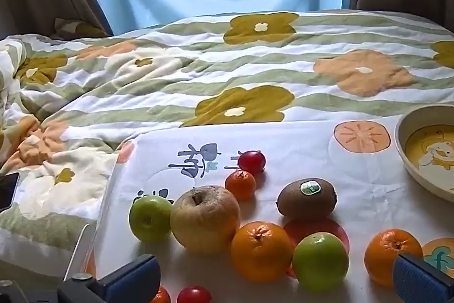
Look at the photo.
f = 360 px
<question>If crop_x is updated from the phone's center x to the kiwi's center x, does the crop move toward the right or left?</question>
<answer>right</answer>
<question>Tap the phone on its right side, camera view. Does the phone end up farther or closer, relative to the kiwi?</question>
<answer>farther</answer>
<question>Sliding the yellow bowl located at (x=421, y=117) straight sideways out of the frame, which way is the shorter trip, right or left?</question>
<answer>right</answer>
